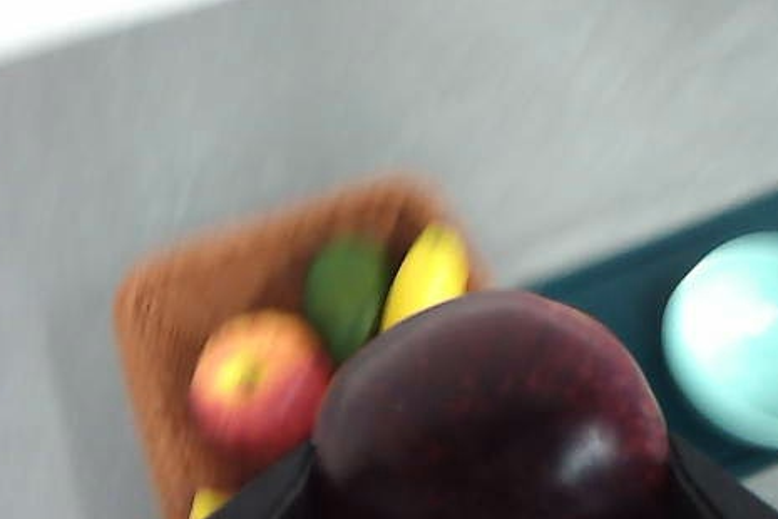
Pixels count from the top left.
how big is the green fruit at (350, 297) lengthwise 7.2 centimetres
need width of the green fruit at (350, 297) 4.4 centimetres
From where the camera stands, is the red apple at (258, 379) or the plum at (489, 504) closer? the plum
